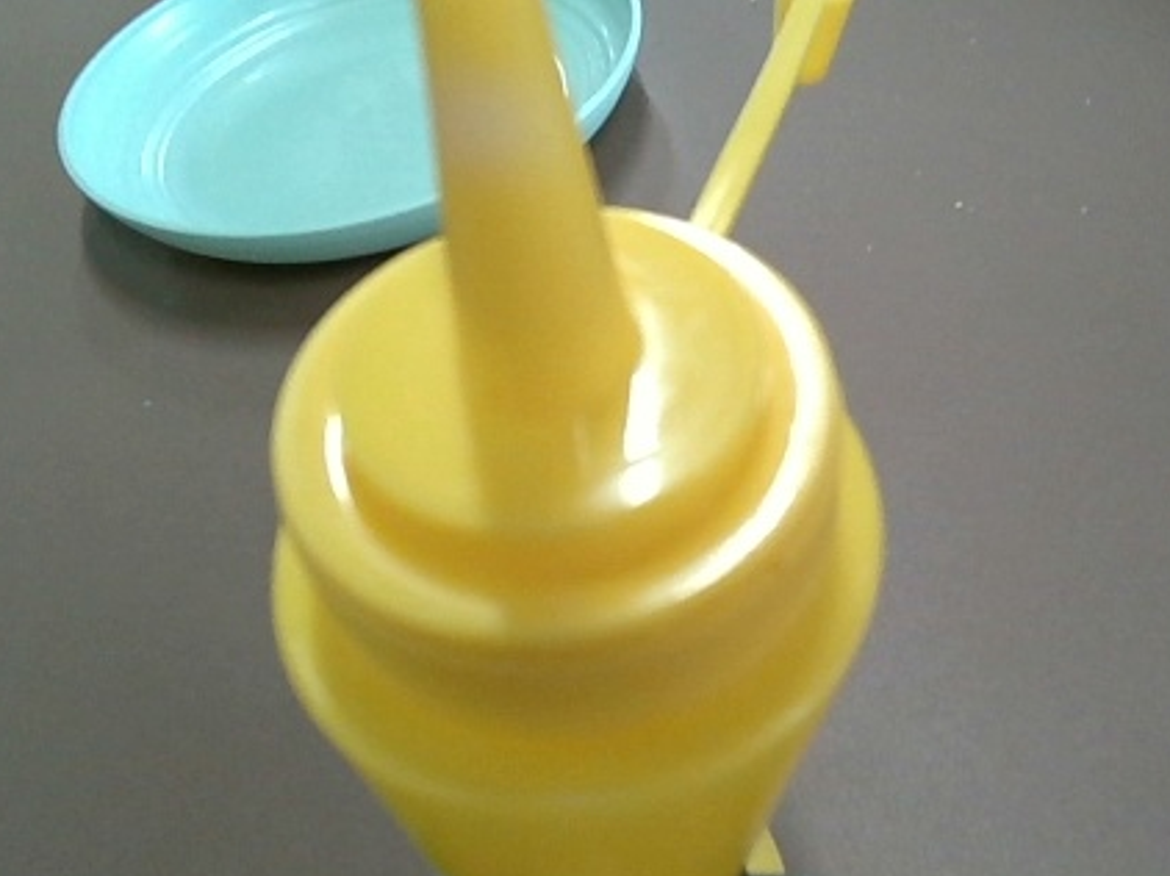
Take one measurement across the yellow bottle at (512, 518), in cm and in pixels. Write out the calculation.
Physical span: about 4.3 cm
Endpoints: (291, 681), (803, 306)
Span in the image = sqrt((803 - 291)^2 + (681 - 306)^2) = 635 px
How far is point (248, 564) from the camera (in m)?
0.269
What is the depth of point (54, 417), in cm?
30.9
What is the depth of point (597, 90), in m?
0.350
